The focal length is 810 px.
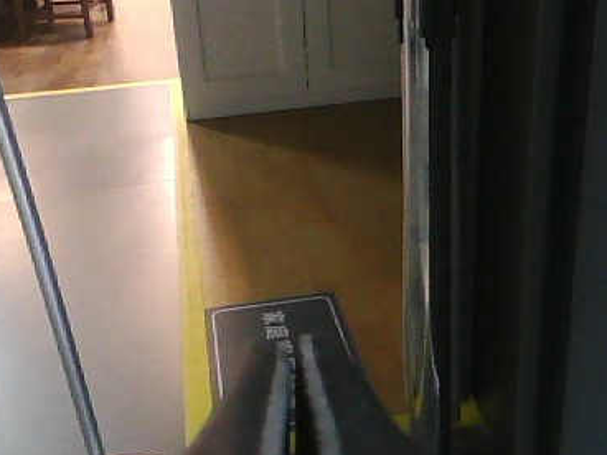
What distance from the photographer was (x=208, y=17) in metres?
2.861

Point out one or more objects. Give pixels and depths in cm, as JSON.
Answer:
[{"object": "door", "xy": [573, 157], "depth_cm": 38.8}, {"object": "dark floor sign", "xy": [272, 323], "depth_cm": 178.5}, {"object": "slanting metal pole", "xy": [18, 192], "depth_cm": 101.7}]

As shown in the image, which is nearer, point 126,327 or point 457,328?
point 457,328

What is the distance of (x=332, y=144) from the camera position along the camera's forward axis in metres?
2.702

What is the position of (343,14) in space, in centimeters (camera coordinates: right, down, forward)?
(14.7, -78.2, 294.9)

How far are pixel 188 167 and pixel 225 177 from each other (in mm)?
160

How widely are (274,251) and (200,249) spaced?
0.646 feet

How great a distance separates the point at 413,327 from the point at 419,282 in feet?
0.315

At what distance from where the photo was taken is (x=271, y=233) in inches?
85.48

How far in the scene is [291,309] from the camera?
6.009 feet

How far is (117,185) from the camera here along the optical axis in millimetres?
2537

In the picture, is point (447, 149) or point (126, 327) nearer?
point (447, 149)

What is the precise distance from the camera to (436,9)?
0.909 m

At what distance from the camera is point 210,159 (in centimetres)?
265.8

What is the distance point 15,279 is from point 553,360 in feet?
5.960

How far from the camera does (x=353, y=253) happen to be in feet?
6.734

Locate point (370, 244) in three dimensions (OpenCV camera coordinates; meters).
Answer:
(0.169, 0.044, 2.083)

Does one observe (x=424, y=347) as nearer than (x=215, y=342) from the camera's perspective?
Yes
